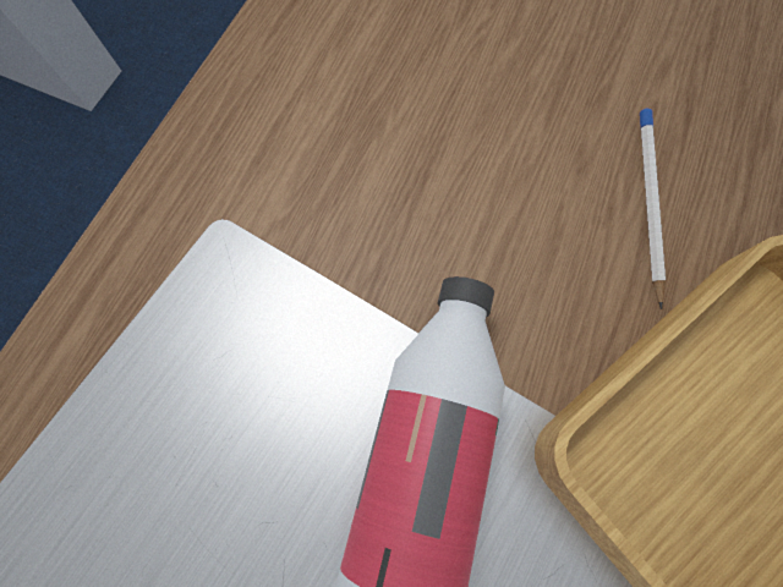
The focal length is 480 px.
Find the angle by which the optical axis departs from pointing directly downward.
18°
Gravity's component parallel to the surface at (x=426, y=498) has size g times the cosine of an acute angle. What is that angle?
90°
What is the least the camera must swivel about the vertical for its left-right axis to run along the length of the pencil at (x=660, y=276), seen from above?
84°
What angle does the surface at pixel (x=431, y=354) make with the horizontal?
37°
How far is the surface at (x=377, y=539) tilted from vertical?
56°
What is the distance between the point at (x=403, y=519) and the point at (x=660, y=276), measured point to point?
0.22 m
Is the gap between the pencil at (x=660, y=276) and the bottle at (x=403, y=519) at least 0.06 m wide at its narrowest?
yes
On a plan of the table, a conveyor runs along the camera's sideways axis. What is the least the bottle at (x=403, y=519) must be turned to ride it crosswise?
14°
